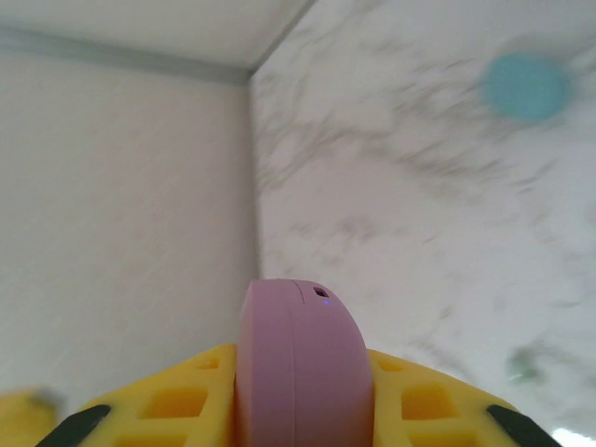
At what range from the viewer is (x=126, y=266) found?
0.690 m

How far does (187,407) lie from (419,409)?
4.1cm

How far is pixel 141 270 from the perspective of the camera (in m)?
0.702

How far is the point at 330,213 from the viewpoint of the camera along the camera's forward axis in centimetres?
52.3

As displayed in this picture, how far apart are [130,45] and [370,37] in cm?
49.4

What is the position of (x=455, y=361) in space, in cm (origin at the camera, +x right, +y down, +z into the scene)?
(14.6, 12.6, 33.9)

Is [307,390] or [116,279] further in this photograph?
[116,279]

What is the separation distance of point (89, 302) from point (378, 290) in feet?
1.710

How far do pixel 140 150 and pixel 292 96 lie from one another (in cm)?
32.7

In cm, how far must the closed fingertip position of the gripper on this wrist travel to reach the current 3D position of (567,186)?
25.3

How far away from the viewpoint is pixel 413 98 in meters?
0.377

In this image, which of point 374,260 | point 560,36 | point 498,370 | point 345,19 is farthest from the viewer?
point 345,19

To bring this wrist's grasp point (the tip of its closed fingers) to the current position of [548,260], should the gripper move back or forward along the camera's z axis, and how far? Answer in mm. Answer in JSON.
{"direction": "forward", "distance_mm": 172}

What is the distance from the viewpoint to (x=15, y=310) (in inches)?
23.64

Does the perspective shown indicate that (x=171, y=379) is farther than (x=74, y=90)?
No

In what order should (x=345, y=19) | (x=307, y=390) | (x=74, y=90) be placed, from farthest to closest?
1. (x=74, y=90)
2. (x=345, y=19)
3. (x=307, y=390)

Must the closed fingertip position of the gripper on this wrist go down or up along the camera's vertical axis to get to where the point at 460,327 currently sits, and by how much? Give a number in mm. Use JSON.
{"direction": "down", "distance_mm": 57}

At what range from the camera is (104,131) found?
0.690 m

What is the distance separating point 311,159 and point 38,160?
1.566 ft

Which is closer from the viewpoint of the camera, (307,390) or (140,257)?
(307,390)

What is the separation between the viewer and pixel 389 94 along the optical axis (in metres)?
0.407

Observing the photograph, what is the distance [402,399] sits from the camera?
0.066 m

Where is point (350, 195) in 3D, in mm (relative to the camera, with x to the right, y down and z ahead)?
(68, -41, 479)

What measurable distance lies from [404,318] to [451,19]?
0.973ft

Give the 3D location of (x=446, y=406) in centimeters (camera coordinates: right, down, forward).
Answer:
(2.6, 3.2, 6.4)

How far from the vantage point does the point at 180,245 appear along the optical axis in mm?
743

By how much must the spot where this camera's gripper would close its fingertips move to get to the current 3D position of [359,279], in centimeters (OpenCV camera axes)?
(7.8, 3.2, 37.2)
